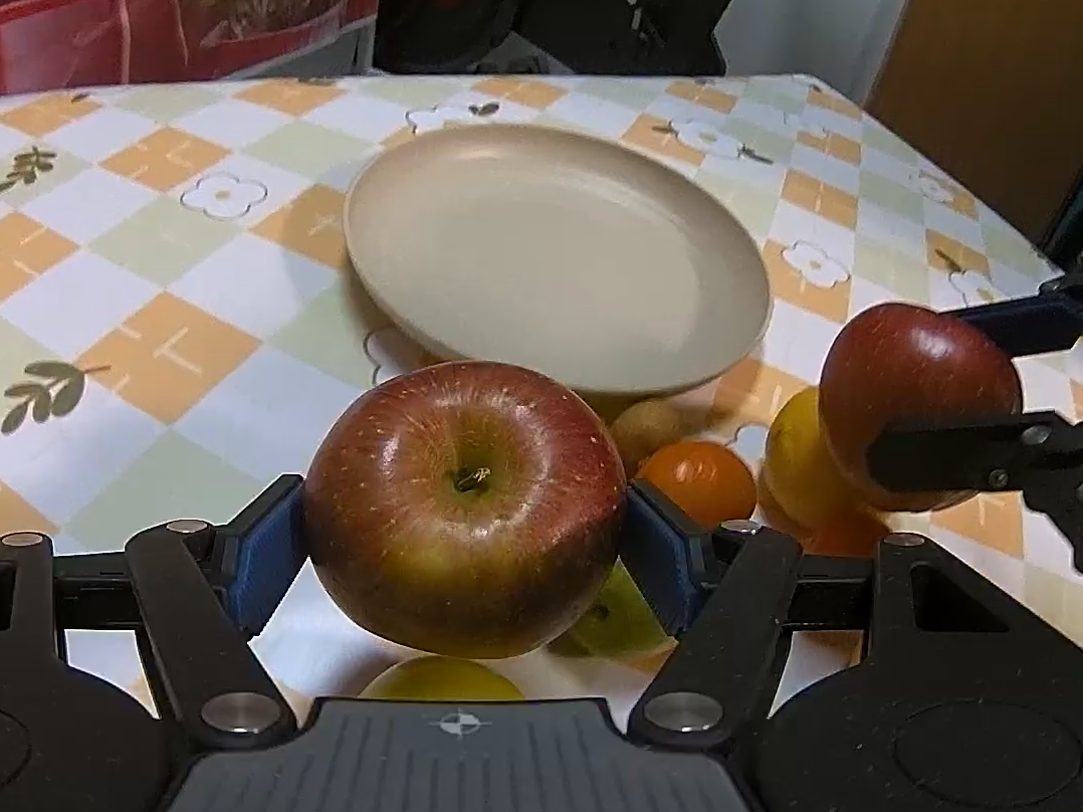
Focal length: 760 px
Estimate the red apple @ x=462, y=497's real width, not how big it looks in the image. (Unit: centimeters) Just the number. 5.7
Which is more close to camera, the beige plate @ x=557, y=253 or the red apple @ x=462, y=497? red apple
